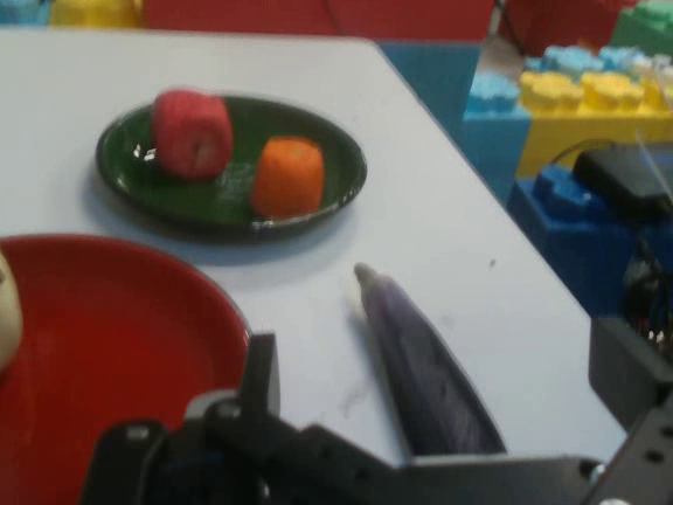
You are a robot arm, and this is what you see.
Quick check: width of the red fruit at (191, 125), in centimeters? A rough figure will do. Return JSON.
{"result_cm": 6}
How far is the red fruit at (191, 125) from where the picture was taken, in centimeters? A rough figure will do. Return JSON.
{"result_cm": 57}
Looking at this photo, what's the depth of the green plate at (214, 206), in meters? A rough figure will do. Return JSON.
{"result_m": 0.58}
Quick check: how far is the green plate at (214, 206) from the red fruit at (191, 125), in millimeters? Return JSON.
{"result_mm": 68}
